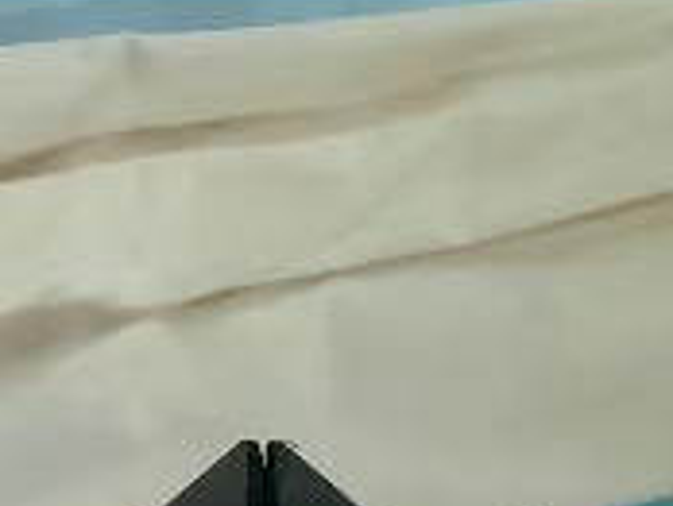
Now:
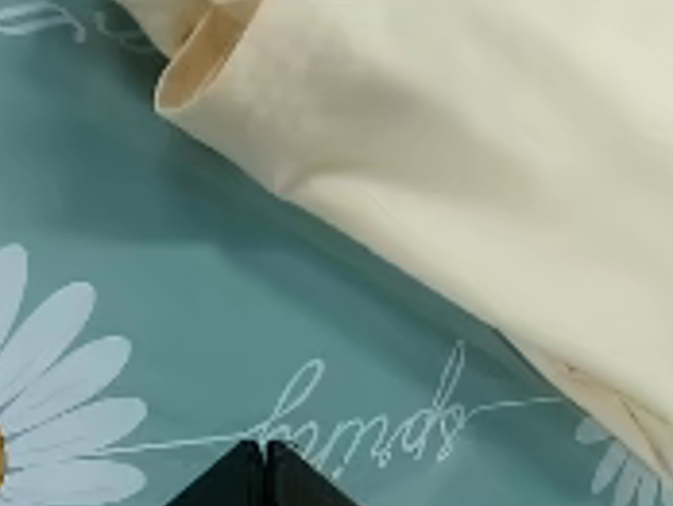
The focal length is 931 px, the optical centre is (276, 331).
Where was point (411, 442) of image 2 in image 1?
out of view
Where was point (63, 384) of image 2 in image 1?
out of view
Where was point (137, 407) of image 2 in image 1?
out of view
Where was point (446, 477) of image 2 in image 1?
out of view
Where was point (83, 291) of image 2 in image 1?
out of view
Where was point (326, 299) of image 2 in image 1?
out of view
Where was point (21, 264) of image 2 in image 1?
out of view
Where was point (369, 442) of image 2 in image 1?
out of view
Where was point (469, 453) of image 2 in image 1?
out of view
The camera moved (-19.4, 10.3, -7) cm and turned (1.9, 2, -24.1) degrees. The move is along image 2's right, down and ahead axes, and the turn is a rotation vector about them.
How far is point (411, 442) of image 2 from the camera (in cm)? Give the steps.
Same point in image 1: out of view, so can't triangulate
Depth ~ 32.9 cm
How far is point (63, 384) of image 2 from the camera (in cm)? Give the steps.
Same point in image 1: out of view, so can't triangulate
Depth ~ 25.2 cm
